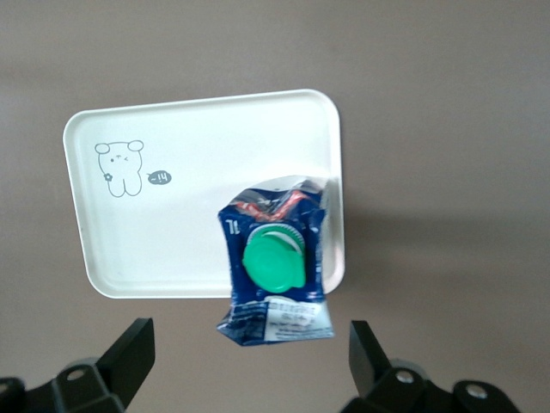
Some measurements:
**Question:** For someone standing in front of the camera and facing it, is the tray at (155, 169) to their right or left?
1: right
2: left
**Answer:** 1

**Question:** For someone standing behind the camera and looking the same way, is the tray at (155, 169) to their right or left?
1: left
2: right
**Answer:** 1

